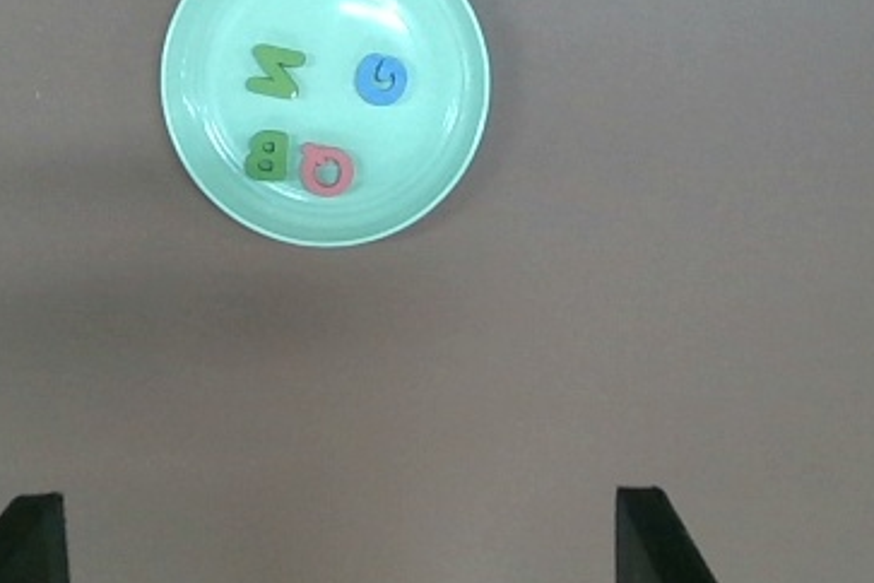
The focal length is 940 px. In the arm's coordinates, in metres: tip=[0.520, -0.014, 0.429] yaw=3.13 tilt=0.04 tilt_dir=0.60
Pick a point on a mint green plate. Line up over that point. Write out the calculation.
Mint green plate: at (326, 56)
Going straight down, the gripper lands at: (402, 167)
Offset right in the image ≈ -0.047 m
Offset up in the image ≈ 0.069 m
Image right, in the arm's axes = (cos(yaw), sin(yaw)) = (cos(3.13), sin(3.13)) = (-1.000, 0.012)
Image up, in the arm's axes = (-sin(yaw), cos(yaw)) = (-0.012, -1.000)
Move = offset right × image right + offset up × image up = -0.047 × (-1.000, 0.012) + 0.069 × (-0.012, -1.000) = (0.046, -0.070) m
New position = tip + move = (0.520, -0.014) + (0.046, -0.070) = (0.566, -0.084) m
Length of the move = √(0.046² + (-0.070)²) = 0.084 m
Already lined up (within 0.02 m)? 0.084 ≥ 0.02, so no
